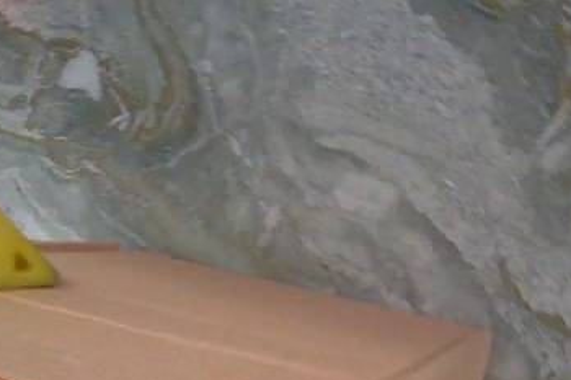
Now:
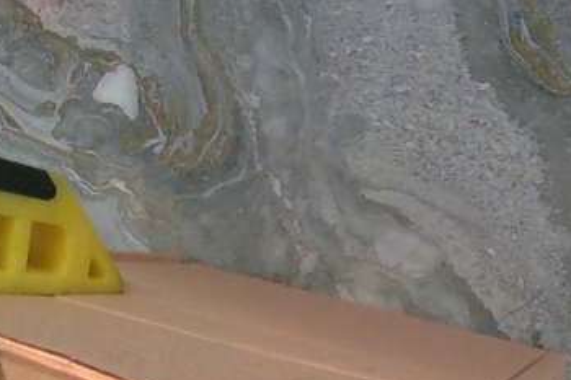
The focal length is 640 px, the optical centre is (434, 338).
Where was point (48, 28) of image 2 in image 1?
[14, 25]
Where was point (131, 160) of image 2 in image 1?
[98, 140]
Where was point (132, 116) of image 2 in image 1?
[97, 98]
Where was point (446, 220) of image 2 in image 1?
[401, 158]
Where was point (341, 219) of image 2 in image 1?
[300, 170]
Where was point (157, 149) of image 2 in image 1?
[122, 126]
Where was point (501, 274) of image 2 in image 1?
[461, 204]
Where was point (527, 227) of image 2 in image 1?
[482, 153]
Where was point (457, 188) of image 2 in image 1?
[409, 123]
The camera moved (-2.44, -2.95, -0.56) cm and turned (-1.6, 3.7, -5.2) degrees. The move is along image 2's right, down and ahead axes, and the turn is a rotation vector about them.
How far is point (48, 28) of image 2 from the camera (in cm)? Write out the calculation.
In image 1: (14, 25)
Lens distortion: too large to triangulate
Estimated depth ~ 25.4 cm
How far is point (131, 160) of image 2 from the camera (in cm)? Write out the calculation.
In image 1: (98, 140)
Lens distortion: small
Corrected for the turn = (98, 140) rotated by (1.6, -3.7, 5.2) degrees = (61, 80)
Disparity in y = 80 - 160 = -80 px
Pixels from centre = 80 - 338 = -258 px
Depth = (focal length * move down - pixels from centre * move ahead) / disparity = (640 * (-2.95) - (-258) * (-0.56)) / (-80) = (-1888 - 144.48) / (-80) = -2032.48 / (-80) = 25.4 cm
